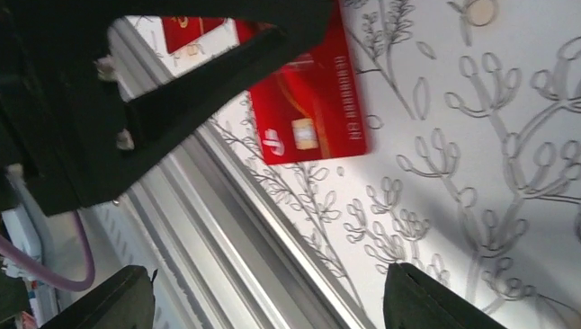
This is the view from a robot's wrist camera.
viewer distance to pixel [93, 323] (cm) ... 7
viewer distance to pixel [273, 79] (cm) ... 14
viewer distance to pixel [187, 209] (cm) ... 21
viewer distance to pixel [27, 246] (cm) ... 47
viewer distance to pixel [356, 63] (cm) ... 12
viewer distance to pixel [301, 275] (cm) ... 16
